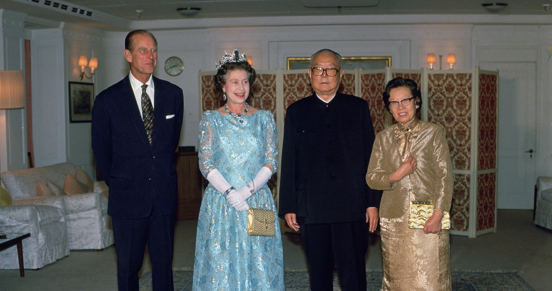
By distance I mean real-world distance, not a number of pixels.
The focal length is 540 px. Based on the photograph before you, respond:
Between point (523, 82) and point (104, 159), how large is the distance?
7.26 metres

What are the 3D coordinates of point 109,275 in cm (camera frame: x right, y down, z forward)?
(-151, 118, 486)

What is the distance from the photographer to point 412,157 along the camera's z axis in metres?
2.82

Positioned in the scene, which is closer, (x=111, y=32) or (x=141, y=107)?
(x=141, y=107)

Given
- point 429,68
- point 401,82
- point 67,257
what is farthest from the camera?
point 429,68

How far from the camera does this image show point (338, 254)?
112 inches

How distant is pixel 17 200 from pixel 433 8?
5782 mm

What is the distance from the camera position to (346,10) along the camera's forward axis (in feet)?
24.8

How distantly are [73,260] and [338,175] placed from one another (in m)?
3.62

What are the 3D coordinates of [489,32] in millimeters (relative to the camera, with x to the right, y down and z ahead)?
(3316, -1750, 8305)

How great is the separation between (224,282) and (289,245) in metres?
3.14

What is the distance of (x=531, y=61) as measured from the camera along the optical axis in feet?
27.2

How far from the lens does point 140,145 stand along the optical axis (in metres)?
2.94

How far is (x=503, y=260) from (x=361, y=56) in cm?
407

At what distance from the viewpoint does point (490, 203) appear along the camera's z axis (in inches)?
261

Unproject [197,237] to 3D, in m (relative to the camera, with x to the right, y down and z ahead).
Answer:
(-0.44, 0.51, 3.00)

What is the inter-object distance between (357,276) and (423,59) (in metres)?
6.08

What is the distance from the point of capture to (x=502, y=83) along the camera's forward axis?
27.5 feet

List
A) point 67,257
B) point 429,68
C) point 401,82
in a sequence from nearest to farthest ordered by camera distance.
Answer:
point 401,82 < point 67,257 < point 429,68

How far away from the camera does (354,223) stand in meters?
2.90

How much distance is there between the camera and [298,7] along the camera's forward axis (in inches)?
293

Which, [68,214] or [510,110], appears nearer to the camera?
[68,214]

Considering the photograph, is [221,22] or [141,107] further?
[221,22]
